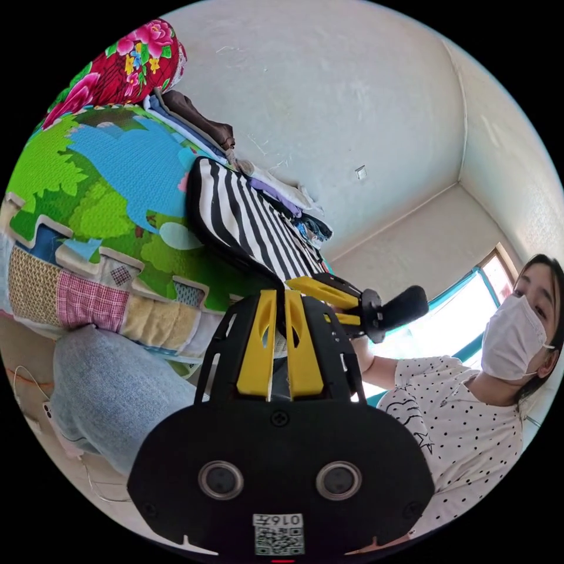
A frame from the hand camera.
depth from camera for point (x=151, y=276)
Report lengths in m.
0.168
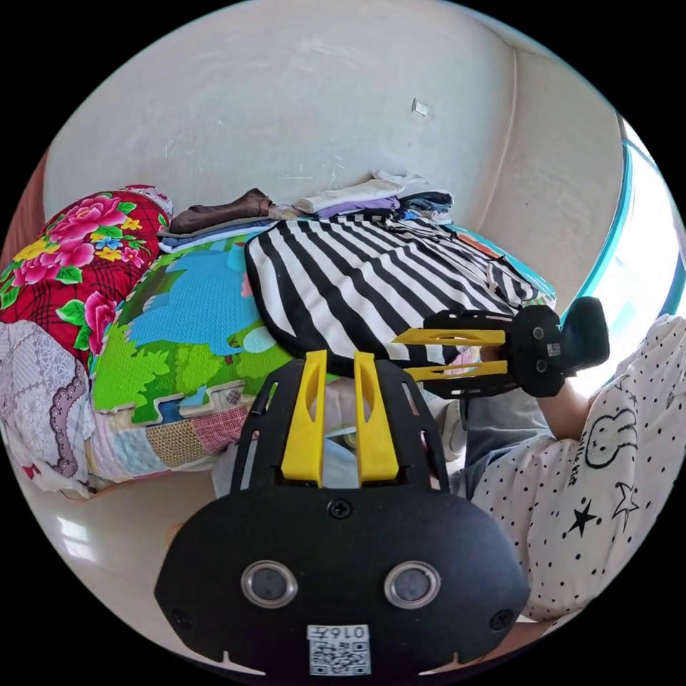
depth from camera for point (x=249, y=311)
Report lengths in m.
0.393
